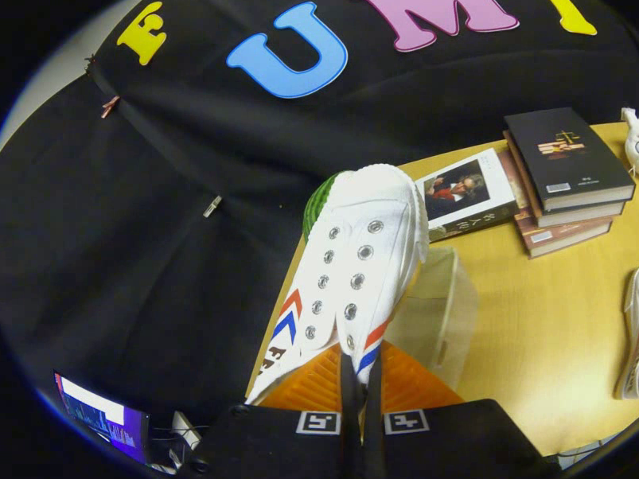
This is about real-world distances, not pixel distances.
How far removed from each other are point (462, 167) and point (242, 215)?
898mm

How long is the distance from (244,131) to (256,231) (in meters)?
0.502

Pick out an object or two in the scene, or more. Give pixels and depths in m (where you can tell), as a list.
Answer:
- tabletop [563,324]: 0.234 m
- white shoe [356,260]: 0.143 m
- single book [467,196]: 0.420 m
- clear storage box [439,312]

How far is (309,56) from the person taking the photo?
1.872ft

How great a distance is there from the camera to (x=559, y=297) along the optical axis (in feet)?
0.854

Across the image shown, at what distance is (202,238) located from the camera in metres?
0.997

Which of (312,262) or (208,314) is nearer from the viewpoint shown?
(312,262)

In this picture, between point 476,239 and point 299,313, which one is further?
point 476,239

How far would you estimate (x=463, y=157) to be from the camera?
579mm

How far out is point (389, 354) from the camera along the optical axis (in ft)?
0.387

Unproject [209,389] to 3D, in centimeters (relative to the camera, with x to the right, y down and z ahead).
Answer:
(-46.1, 65.9, 79.5)

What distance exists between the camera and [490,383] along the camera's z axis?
264 mm

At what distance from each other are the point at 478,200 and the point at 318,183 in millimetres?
659

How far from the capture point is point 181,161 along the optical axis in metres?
0.927

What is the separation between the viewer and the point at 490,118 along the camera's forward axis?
56.9cm

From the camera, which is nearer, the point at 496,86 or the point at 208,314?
the point at 496,86

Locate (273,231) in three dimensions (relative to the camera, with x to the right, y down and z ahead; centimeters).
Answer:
(-20.6, -4.2, 114.7)

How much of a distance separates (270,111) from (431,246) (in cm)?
69.2
